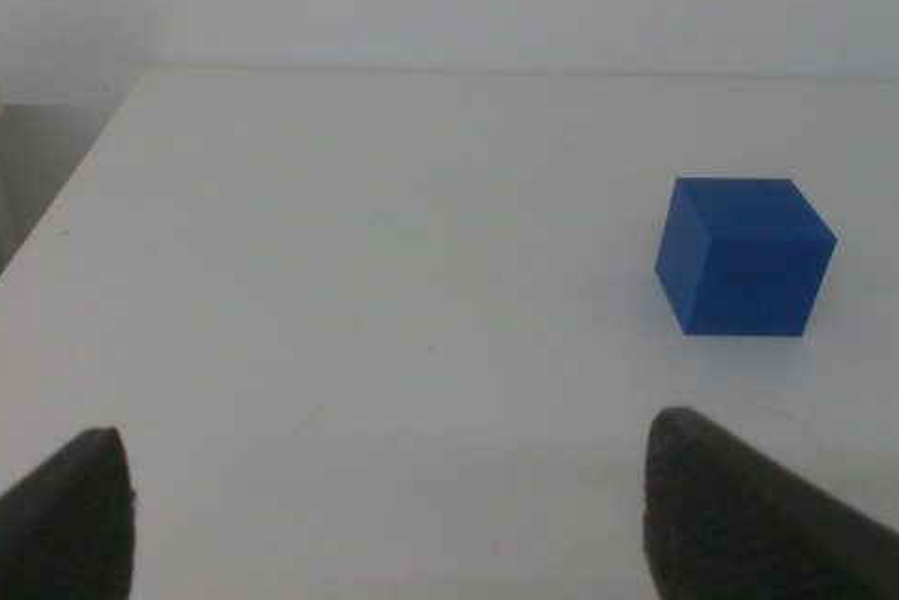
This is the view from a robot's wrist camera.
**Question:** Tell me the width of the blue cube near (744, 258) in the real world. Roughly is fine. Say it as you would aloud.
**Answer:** seven centimetres

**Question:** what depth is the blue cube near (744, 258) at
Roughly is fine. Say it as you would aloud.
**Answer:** thirty-four centimetres

